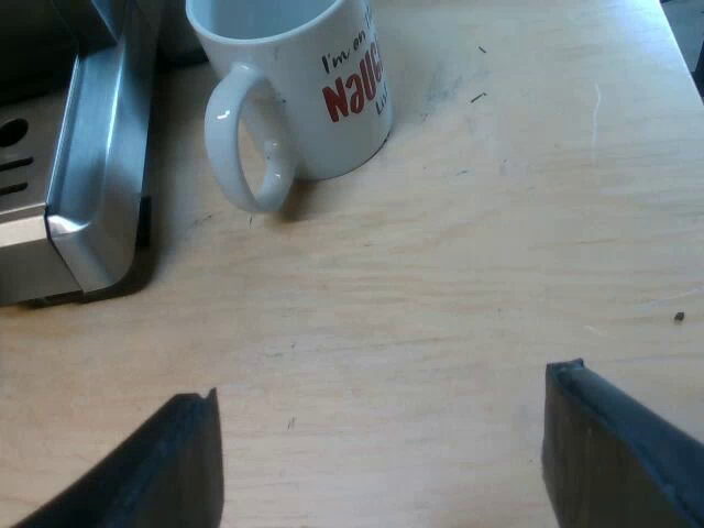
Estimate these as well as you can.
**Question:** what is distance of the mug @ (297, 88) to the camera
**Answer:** It's about 30.5 centimetres away.

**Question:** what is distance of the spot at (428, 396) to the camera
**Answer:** It's about 28.9 centimetres away.

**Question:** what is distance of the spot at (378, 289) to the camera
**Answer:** It's about 32.1 centimetres away.

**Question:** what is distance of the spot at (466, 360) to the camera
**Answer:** It's about 29.4 centimetres away.

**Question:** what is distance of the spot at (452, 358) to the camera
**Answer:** It's about 29.6 centimetres away.

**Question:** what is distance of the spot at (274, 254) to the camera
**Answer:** It's about 34.5 centimetres away.

